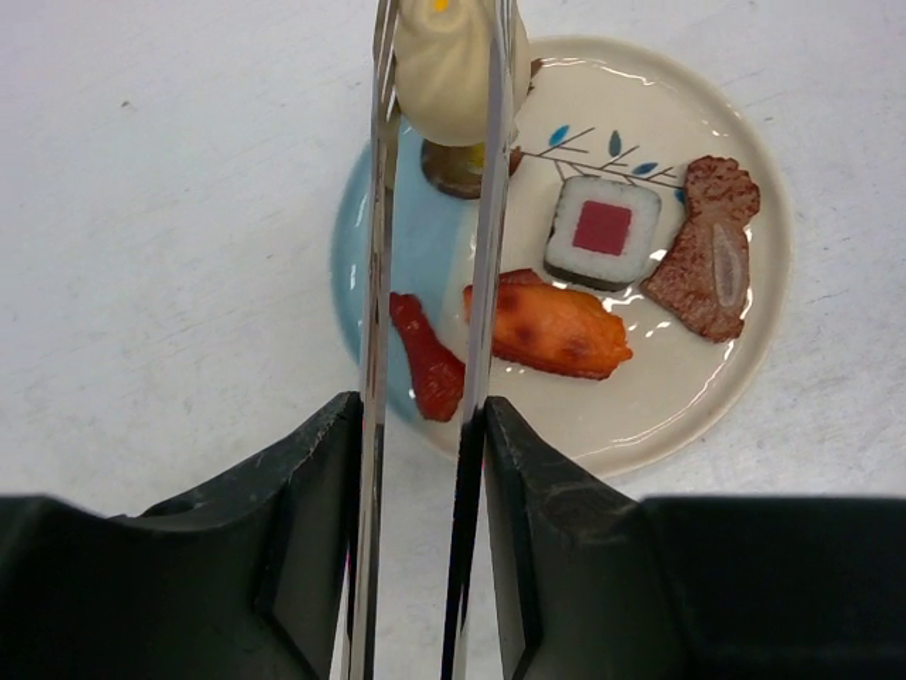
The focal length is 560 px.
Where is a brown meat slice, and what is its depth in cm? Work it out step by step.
Location: (700, 282)
Endpoints: (685, 323), (745, 172)
Apparent span = sqrt((745 - 685)^2 + (323 - 172)^2) = 162 px
True span ≈ 7.1 cm
Distance = focal length * true span / apparent span = 560 * 7.1 / 162 = 24.5 cm
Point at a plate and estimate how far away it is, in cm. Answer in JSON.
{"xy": [612, 105], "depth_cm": 26.0}
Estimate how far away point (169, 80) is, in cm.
31.6
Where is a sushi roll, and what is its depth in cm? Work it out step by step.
Location: (605, 220)
Endpoints: (589, 287), (615, 182)
Apparent span = sqrt((615 - 589)^2 + (287 - 182)^2) = 108 px
True span ≈ 4.5 cm
Distance = focal length * true span / apparent span = 560 * 4.5 / 108 = 23.3 cm
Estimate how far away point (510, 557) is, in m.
0.084
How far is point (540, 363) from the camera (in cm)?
24.1
